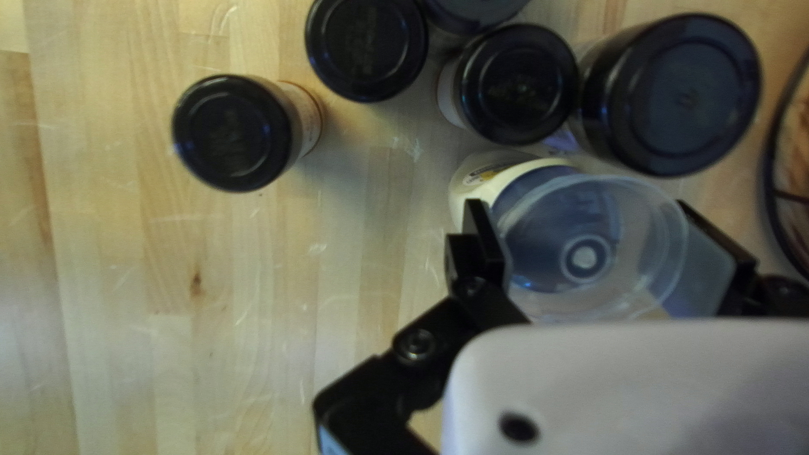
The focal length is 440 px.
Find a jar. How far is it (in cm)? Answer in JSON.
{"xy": [507, 89], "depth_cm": 16.3}
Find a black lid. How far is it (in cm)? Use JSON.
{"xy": [366, 33], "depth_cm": 15.6}
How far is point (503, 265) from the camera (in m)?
0.129
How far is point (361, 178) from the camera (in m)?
0.280
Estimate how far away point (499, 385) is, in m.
0.080
